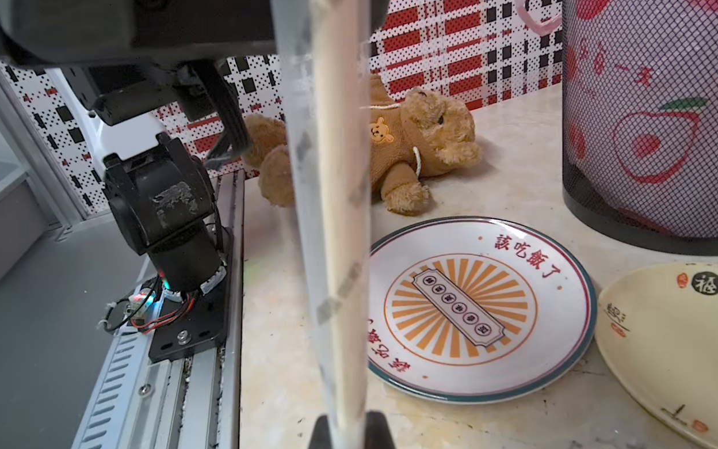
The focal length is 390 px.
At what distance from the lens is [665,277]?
1.021 feet

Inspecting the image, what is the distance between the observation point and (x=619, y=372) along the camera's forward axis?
9.80 inches

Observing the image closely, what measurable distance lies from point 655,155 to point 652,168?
0.012 meters

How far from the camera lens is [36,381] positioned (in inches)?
14.09

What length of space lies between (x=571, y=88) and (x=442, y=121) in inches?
6.40

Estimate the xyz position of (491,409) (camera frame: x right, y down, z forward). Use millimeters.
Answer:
(88, 115, 260)

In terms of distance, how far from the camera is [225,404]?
0.988 ft

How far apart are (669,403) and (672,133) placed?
18.3 centimetres

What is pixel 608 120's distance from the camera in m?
0.328

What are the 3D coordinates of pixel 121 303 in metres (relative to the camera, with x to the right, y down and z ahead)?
(-0.273, 0.085, 0.433)

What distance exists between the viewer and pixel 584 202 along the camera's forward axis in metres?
0.391

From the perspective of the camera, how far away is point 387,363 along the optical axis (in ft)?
0.935

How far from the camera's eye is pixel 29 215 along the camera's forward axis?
596 mm

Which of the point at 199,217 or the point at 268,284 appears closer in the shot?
the point at 199,217

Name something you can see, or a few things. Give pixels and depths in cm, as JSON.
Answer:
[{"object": "sunburst plate", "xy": [477, 306], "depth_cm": 32.7}]

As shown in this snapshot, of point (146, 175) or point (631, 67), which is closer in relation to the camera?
point (631, 67)

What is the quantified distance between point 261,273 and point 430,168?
25.0 cm

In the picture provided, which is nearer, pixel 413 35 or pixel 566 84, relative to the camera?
pixel 566 84
